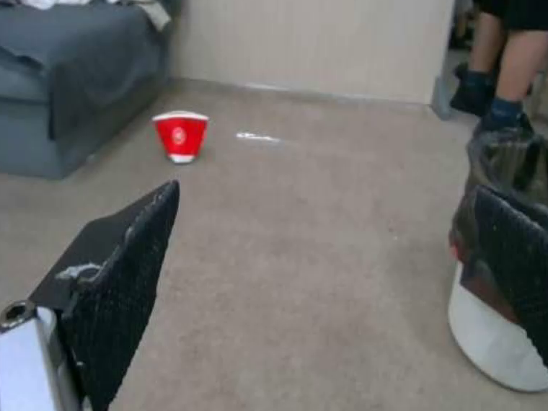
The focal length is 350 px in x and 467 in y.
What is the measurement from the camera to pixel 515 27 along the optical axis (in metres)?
1.220

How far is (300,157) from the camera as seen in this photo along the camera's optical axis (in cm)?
111.4

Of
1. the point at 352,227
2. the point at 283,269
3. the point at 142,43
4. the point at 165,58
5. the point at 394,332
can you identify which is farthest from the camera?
the point at 165,58

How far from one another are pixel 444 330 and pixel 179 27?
1.326 metres

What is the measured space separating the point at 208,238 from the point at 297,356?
0.305 m

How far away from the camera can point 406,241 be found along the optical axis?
849 mm

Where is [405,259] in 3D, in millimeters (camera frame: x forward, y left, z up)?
(799, -301, -93)

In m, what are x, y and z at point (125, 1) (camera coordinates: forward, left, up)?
(1.160, 0.488, 0.506)

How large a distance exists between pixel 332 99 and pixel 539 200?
3.198 feet

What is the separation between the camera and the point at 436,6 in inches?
54.64

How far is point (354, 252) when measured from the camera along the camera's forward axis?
0.808 metres

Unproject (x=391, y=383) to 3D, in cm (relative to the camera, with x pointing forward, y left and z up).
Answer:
(56.1, -18.8, -21.2)

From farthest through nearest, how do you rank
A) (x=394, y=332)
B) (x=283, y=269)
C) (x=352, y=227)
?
(x=352, y=227) > (x=283, y=269) > (x=394, y=332)

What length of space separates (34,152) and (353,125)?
1018 millimetres

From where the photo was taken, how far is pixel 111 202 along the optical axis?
864 mm

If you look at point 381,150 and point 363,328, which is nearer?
point 363,328

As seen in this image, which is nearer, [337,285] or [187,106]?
[337,285]

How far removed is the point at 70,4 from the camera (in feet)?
3.508

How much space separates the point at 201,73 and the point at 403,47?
0.872 m

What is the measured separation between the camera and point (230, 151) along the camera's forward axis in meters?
1.110

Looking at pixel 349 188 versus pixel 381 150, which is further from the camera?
pixel 381 150

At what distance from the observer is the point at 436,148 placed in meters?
1.245

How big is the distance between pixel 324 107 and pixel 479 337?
984 mm
